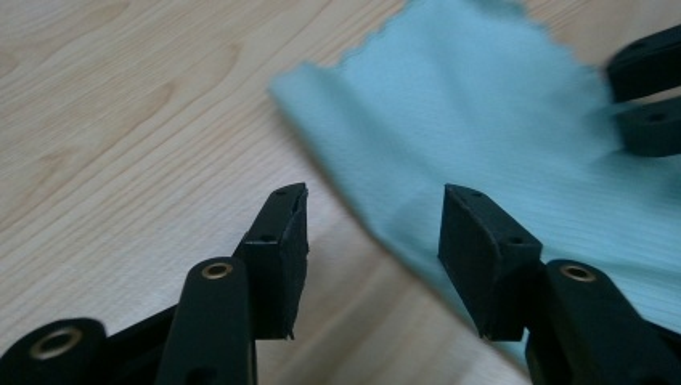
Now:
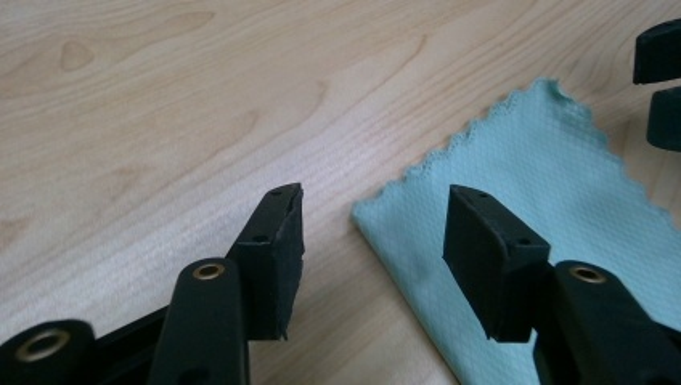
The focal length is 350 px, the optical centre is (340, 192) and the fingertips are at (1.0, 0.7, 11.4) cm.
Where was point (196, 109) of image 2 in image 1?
[115, 91]
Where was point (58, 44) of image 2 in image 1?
out of view
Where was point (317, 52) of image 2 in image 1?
[229, 18]
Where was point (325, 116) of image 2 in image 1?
[238, 76]
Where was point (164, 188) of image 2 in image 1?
[87, 165]
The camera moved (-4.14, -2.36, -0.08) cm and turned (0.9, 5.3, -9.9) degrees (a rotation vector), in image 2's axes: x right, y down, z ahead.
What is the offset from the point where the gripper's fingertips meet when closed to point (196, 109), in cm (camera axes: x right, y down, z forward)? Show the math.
Same point in image 1: (115, 91)
Lens distortion: small
Corrected for the turn = (115, 91) rotated by (-0.9, -5.3, 9.9) degrees = (90, 48)
Parallax in x = 90 - 196 = -106 px
Pixels from centre = 90 - 340 = -250 px
Depth = (focal length * move right - pixels from centre * move ahead) / parallax = (350 * (-4.14) - (-250) * (-0.08)) / (-106) = (-1449 - 20) / (-106) = -1469 / (-106) = 13.9 cm
Right of the camera = (x - centre x) * depth / focal length = (196 - 340) * 13.9 / 350 = -5.7 cm
Down from the camera = (y - centre y) * depth / focal length = (109 - 192) * 13.9 / 350 = -3.3 cm
From the fingertips = (right, down, depth) - fingertips = (-5.7, -3.3, 13.9) - (1.0, 0.7, 11.4) = (-6.7, -4.0, 2.5) cm
Is that point where the fingertips would close? no
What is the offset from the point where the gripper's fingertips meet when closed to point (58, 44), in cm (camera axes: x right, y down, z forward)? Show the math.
Same point in image 1: out of view, so can't triangulate
Depth ~ 13.7 cm
Right of the camera ~ -11.2 cm
Down from the camera ~ -5.9 cm
From the fingertips = (right, down, depth) - fingertips = (-11.2, -5.9, 13.7) - (1.0, 0.7, 11.4) = (-12.2, -6.6, 2.3) cm
Is that point where the fingertips would close? no
